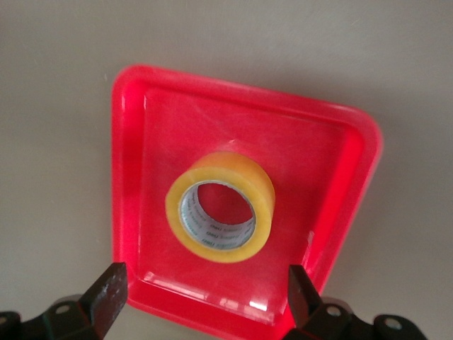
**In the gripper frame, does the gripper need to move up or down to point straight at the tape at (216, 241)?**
down

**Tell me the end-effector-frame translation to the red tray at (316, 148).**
right: 4.0 inches; up: 2.7 inches; forward: 4.9 inches

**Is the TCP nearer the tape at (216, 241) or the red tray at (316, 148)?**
tape

